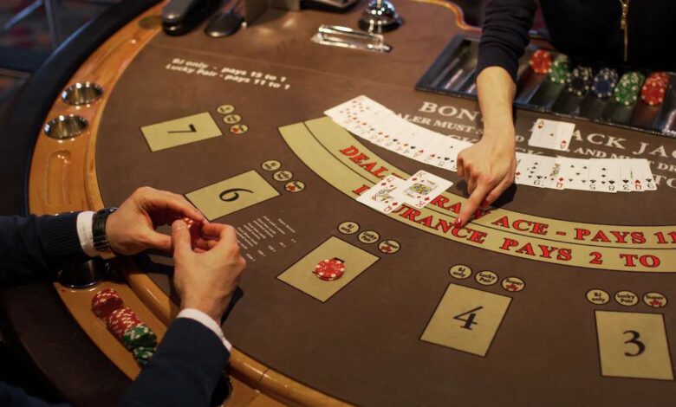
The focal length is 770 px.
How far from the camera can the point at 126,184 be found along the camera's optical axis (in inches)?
64.7

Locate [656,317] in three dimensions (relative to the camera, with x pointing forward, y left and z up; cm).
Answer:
(129, -54, -19)

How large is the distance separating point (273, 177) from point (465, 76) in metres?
0.75

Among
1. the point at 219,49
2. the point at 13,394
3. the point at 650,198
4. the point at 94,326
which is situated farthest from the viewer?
the point at 219,49

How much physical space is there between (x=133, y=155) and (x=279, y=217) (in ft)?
1.42

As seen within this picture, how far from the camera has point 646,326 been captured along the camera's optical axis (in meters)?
1.27

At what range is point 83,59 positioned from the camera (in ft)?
7.06

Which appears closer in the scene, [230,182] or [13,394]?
[13,394]

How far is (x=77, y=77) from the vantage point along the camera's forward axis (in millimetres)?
2080

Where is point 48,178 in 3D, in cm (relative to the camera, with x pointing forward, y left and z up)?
(170, 64, 5)

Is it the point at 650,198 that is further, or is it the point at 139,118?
the point at 139,118

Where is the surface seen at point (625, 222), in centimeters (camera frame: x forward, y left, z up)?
(153, -57, -4)

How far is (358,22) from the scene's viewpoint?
2359 mm

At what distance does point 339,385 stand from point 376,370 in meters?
0.07

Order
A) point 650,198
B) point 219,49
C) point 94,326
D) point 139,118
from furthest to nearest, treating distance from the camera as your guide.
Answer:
point 219,49
point 139,118
point 650,198
point 94,326

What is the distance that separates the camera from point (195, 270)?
129 centimetres

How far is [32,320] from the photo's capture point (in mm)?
1332

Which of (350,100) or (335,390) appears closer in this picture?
(335,390)

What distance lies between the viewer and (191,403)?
3.63 ft

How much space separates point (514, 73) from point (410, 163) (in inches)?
17.7

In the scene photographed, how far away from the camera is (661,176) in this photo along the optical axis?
1.68 metres

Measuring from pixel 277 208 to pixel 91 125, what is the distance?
61 centimetres

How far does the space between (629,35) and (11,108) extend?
5.37 feet
